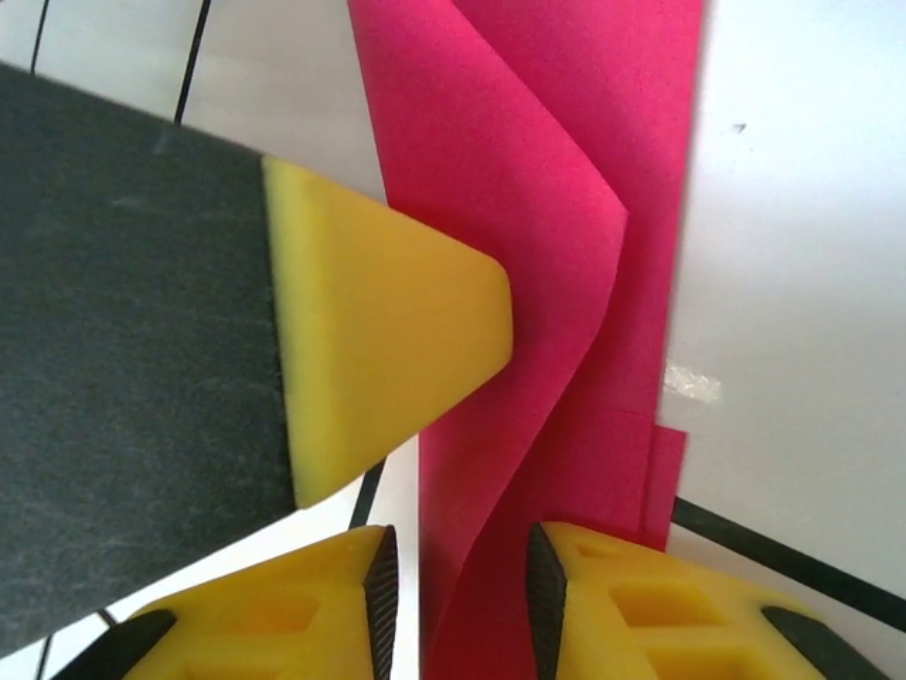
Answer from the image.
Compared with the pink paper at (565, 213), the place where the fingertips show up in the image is lower.
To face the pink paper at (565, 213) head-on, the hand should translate 2 cm right and 5 cm up.
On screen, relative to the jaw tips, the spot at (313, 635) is lower.
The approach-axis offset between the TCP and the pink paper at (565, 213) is 2 cm.
